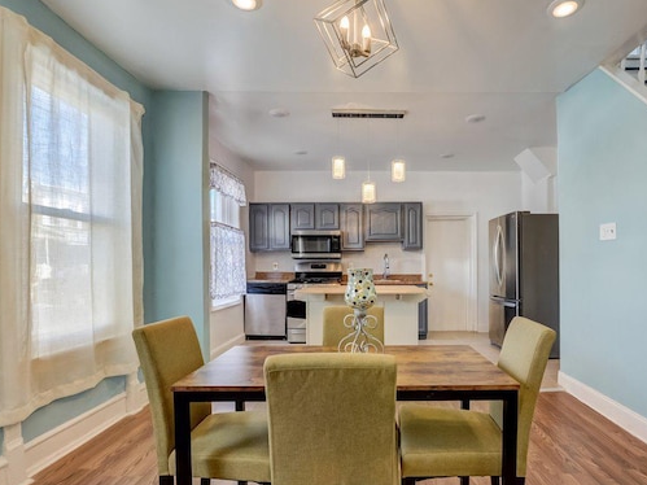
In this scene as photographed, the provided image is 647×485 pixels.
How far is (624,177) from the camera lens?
2.44m

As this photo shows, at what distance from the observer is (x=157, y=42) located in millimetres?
2383

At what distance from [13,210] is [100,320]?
91cm

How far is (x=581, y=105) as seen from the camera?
286 cm

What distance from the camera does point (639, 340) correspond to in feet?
7.44

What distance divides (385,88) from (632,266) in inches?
87.7

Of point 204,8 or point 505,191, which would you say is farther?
point 505,191

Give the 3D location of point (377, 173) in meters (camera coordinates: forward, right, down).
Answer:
(5.72, 0.89, -1.11)

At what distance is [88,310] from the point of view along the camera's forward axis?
226 cm

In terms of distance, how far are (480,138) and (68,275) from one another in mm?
4207

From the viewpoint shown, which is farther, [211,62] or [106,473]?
[211,62]

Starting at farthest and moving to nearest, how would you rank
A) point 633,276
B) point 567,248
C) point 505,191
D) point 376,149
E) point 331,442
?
point 505,191 > point 376,149 > point 567,248 > point 633,276 > point 331,442

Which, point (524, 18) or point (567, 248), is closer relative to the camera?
point (524, 18)

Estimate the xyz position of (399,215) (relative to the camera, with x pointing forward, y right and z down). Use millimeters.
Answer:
(5454, 1200, -404)

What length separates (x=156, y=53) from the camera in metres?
2.52

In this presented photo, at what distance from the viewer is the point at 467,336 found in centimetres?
529

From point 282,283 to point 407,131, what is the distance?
2.64m

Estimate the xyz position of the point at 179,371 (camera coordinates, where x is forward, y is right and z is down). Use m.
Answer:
(1.52, -0.62, 0.56)

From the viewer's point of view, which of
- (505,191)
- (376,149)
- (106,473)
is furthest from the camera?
(505,191)

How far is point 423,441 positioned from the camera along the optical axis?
53.4 inches

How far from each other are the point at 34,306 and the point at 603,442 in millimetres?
3487

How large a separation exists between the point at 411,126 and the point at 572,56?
1.55 metres

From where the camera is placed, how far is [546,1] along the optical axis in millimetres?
1956
